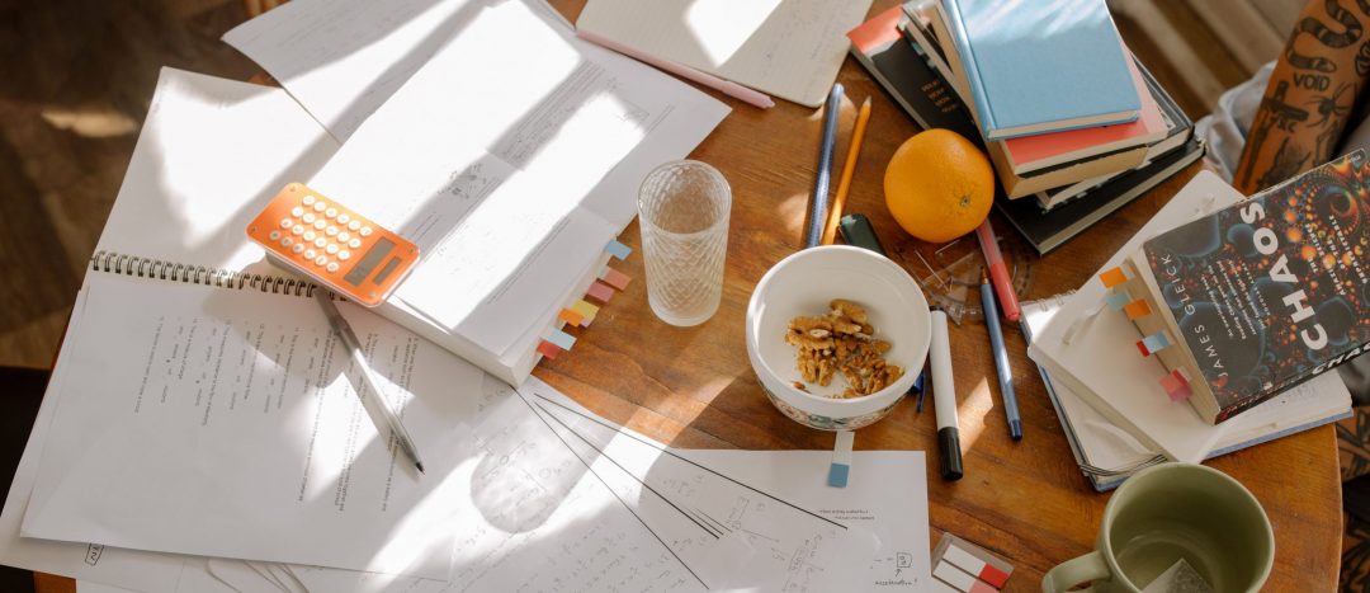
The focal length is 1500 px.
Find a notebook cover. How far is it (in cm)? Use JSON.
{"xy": [1091, 201], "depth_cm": 106.8}
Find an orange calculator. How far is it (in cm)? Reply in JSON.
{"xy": [332, 244], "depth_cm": 100.9}
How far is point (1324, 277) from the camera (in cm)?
94.9
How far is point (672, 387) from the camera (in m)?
1.00
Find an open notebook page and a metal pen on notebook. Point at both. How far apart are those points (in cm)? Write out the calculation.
Open notebook page: pixel (249, 433), depth ≈ 97.0 cm
Metal pen on notebook: pixel (367, 380), depth ≈ 99.1 cm
Difference across the image ≈ 8.0 cm
Depth difference = 99.1 − 97.0 = 2.1 cm
Straight-line distance = √(difference across the image² + depth difference²) = √(8.0² + 2.1²) = 8.3 cm
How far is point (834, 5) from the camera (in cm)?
118.7
